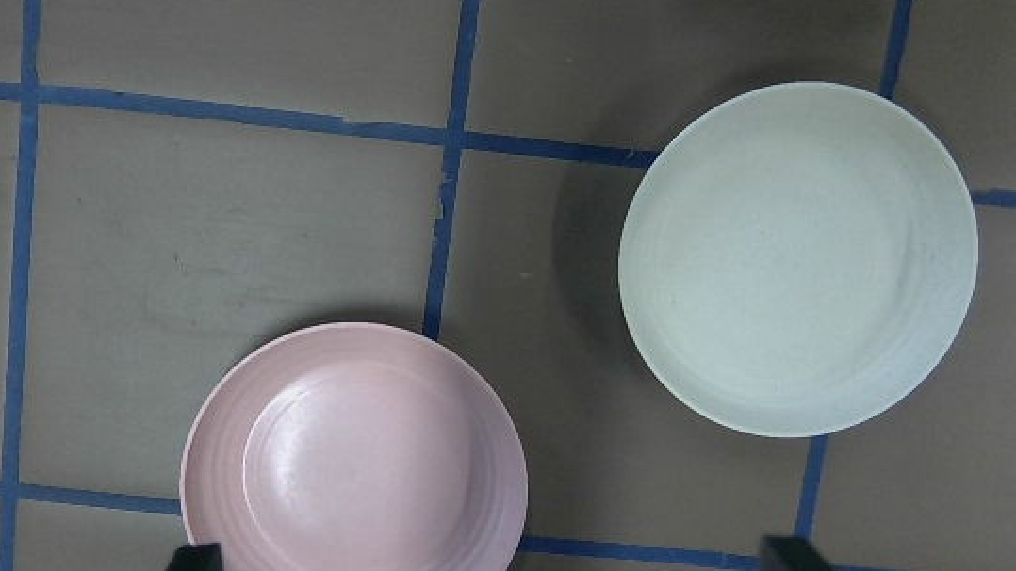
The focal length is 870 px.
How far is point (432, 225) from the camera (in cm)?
51.2
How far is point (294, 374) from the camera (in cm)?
51.8
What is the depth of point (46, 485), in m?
0.532
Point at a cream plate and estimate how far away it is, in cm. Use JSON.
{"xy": [798, 259], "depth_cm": 51.0}
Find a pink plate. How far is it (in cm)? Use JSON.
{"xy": [353, 485], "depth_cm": 53.3}
